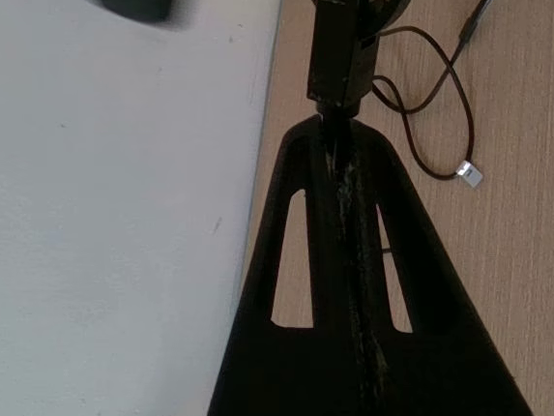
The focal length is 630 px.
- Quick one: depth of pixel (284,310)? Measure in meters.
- Looks like 0.537 meters.
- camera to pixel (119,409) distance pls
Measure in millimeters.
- I'd say 501 millimeters.
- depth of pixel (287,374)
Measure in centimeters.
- Pixel (287,374) sits about 7.8 centimeters away.
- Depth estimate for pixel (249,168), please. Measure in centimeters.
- Approximately 58.7 centimeters.
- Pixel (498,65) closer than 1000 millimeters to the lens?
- Yes.
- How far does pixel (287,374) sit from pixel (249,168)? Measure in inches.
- My estimate is 20.2 inches.
